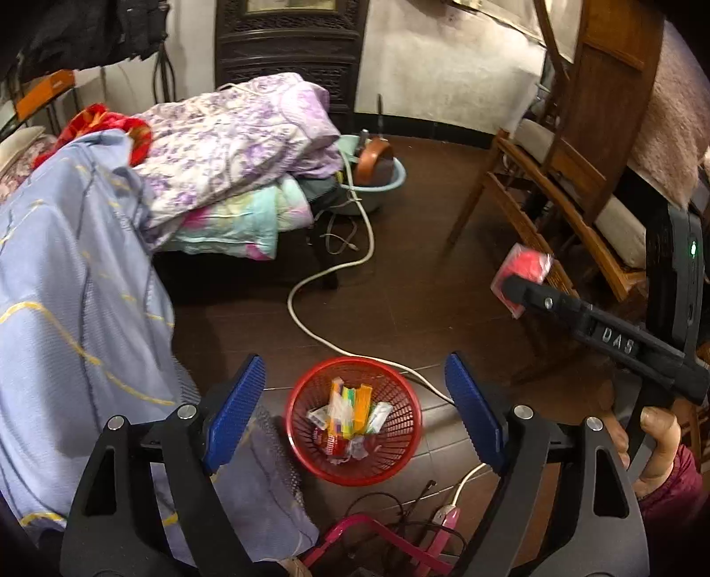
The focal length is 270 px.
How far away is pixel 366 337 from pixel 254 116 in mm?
528

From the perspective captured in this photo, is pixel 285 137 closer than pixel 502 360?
Yes

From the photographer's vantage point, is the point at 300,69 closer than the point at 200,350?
No

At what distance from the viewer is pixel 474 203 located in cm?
74.6

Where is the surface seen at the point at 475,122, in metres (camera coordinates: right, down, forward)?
(0.741, -1.002, 1.372)

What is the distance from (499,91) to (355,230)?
4.475 ft

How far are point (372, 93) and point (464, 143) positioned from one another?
68.5 cm

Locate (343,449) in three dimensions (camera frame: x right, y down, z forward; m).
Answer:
(-0.023, 0.297, 0.426)

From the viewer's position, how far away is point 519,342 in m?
0.69

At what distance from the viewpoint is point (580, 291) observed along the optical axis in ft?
1.44

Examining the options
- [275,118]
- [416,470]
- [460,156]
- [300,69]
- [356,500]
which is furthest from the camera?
[460,156]

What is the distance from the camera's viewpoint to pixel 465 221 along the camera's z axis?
0.81 metres

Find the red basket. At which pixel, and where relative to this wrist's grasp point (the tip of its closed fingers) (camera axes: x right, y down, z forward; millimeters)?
(353,419), offset (-4, 200, 302)

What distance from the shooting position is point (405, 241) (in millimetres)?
859

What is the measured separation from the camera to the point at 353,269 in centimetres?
76.0

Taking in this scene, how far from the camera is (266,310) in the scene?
0.65m

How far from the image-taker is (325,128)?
1.312 feet

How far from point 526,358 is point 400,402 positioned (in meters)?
0.48
